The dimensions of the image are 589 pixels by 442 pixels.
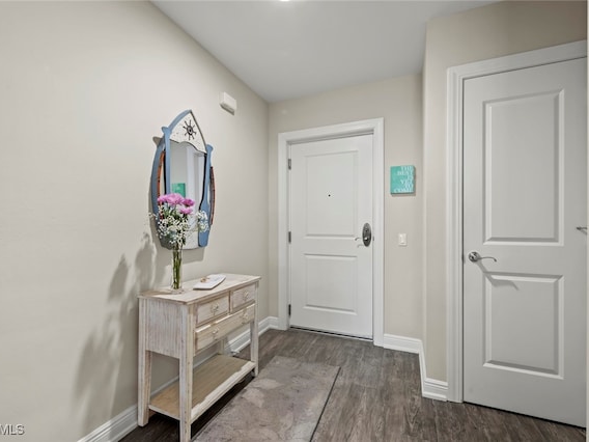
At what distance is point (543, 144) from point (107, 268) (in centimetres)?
260

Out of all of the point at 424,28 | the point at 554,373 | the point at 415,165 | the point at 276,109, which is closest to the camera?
the point at 554,373

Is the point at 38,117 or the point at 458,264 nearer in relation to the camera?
the point at 38,117

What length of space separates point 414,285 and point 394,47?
2017 millimetres

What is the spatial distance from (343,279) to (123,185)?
218 centimetres

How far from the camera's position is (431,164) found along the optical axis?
2027mm

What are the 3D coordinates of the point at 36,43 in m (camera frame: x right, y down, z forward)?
(-1.11, -0.77, 1.20)

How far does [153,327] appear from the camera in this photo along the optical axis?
5.14 ft

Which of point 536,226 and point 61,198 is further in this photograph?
point 536,226

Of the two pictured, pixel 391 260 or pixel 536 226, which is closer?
pixel 536 226

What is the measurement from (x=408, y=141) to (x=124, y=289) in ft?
8.37

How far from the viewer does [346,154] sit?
117 inches

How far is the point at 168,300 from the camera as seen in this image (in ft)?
4.92

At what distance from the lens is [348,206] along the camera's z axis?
2.95m

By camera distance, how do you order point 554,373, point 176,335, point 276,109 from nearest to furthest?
1. point 176,335
2. point 554,373
3. point 276,109

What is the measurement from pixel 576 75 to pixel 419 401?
2.20m

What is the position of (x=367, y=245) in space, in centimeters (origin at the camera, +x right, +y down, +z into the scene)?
(72, 24, 288)

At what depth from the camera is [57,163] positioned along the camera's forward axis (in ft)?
4.16

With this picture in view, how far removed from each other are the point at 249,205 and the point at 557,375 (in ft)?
8.26

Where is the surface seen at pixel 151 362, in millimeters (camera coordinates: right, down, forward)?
(-874, 865, 1725)

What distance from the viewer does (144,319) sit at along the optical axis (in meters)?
1.59

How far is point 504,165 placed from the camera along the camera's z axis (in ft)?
6.07

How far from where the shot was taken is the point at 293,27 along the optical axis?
2028mm
